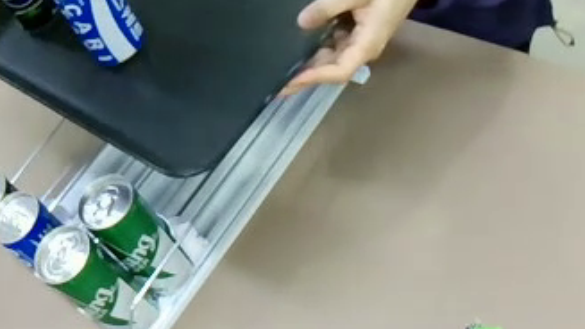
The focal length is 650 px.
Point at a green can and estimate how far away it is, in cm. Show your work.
Pixel: (70, 261)
Endpoints: (76, 302), (116, 262)
Apparent size = √((116 - 76)² + (302 - 262)²) = 57 px
Real size ≈ 4.6 cm
Distance = focal length · real size / apparent size = 650 · 4.6 / 57 = 52.5 cm
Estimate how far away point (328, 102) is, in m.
0.69
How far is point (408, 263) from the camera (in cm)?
56.3
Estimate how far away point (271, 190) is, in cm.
64.4
